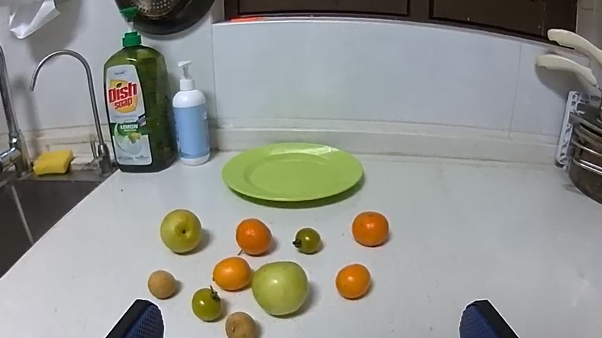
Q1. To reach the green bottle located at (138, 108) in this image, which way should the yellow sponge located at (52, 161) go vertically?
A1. up

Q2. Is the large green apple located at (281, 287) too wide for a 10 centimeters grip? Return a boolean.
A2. false

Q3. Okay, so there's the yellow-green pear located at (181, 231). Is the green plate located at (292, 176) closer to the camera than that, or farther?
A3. farther

